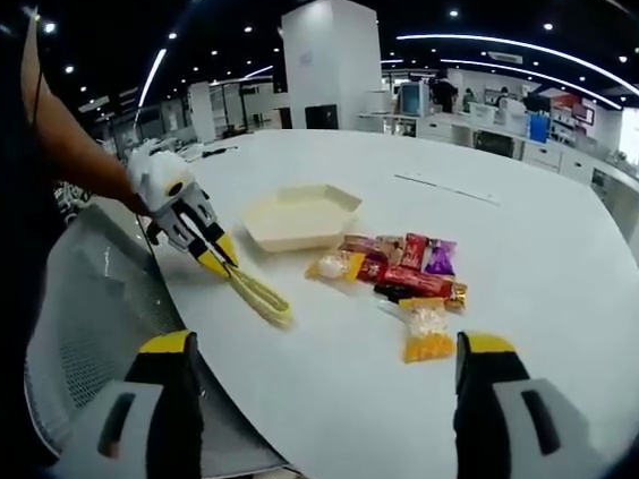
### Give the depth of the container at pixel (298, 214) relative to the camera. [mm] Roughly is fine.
453

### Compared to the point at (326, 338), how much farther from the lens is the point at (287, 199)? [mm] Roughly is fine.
268

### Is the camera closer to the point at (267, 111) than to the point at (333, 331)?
no

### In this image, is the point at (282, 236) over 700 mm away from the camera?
no

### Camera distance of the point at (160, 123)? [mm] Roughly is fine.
4550

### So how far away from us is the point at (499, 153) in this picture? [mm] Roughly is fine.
2272

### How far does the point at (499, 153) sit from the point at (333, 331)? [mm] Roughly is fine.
3278

